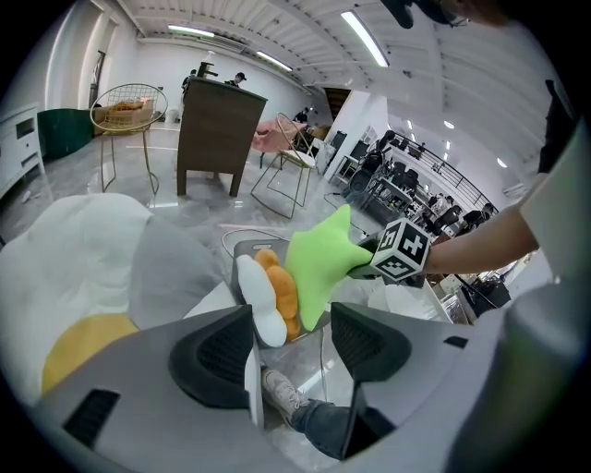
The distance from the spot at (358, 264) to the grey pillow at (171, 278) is 448 mm.
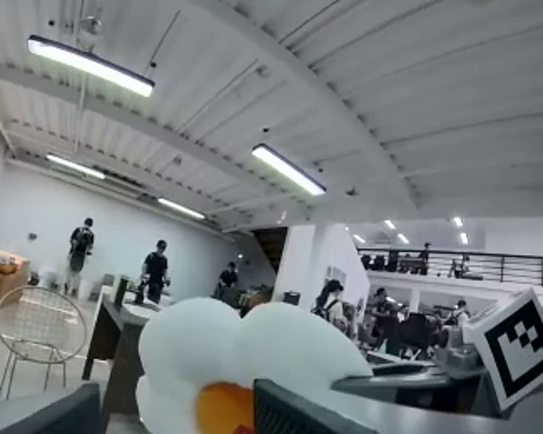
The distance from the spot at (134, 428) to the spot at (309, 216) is 4174 mm.
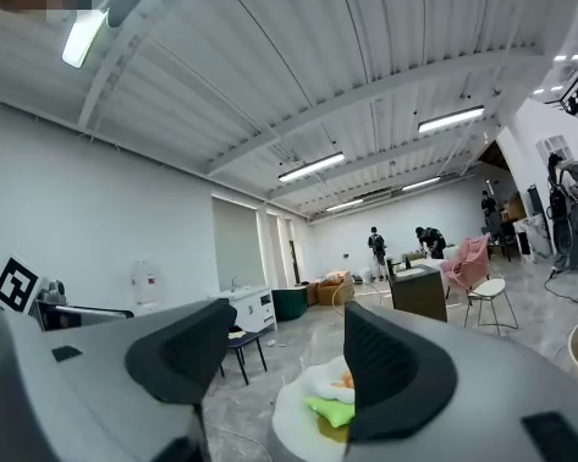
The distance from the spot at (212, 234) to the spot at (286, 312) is 2037 mm.
